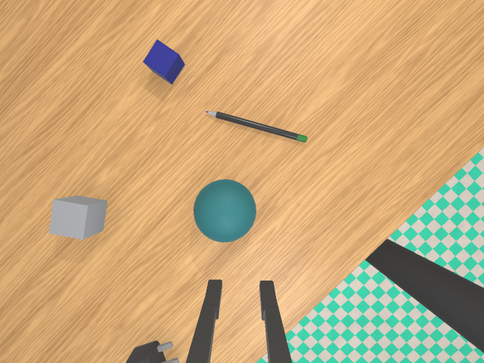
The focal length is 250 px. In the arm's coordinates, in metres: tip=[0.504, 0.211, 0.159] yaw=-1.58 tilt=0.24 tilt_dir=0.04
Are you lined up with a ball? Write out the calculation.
Ball: pixel (224, 210)
Where the gripper would land: (243, 232)
Gap right in the image ≈ -0.017 m
Gap up in the image ≈ 0.038 m
Image right, in the arm's axes = (cos(yaw), sin(yaw)) = (cos(-1.58), sin(-1.58)) = (-0.009, -1.000)
Image up, in the arm's axes = (-sin(yaw), cos(yaw)) = (1.000, -0.009)
Move = gap right * image right + gap up * image up = -0.017 * (-0.009, -1.000) + 0.038 * (1.000, -0.009) = (0.038, 0.017) m
Target = tip + move = (0.504, 0.211) + (0.038, 0.017) = (0.542, 0.228) m
Length of the move = sqrt(0.038^2 + 0.017^2) = 0.042 m
Lined up (within 0.02 m)? 0.042 >= 0.02, so no
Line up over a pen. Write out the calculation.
Pen: pixel (259, 126)
Where the gripper would land: (243, 232)
Gap right in the image ≈ 0.015 m
Gap up in the image ≈ 0.126 m
Image right, in the arm's axes = (cos(yaw), sin(yaw)) = (cos(-1.58), sin(-1.58)) = (-0.009, -1.000)
Image up, in the arm's axes = (-sin(yaw), cos(yaw)) = (1.000, -0.009)
Move = gap right * image right + gap up * image up = 0.015 * (-0.009, -1.000) + 0.126 * (1.000, -0.009) = (0.126, -0.016) m
Target = tip + move = (0.504, 0.211) + (0.126, -0.016) = (0.630, 0.195) m
Length of the move = sqrt(0.126^2 + (-0.016)^2) = 0.127 m
Lined up to begin with (within 0.02 m)? 0.127 >= 0.02, so no
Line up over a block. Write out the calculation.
Block: pixel (77, 216)
Where the gripper would land: (243, 232)
Gap right in the image ≈ -0.177 m
Gap up in the image ≈ 0.022 m
Image right, in the arm's axes = (cos(yaw), sin(yaw)) = (cos(-1.58), sin(-1.58)) = (-0.009, -1.000)
Image up, in the arm's axes = (-sin(yaw), cos(yaw)) = (1.000, -0.009)
Move = gap right * image right + gap up * image up = -0.177 * (-0.009, -1.000) + 0.022 * (1.000, -0.009) = (0.024, 0.177) m
Target = tip + move = (0.504, 0.211) + (0.024, 0.177) = (0.528, 0.388) m
Length of the move = sqrt(0.024^2 + 0.177^2) = 0.179 m
Lined up to begin with (within 0.02 m)? 0.179 >= 0.02, so no
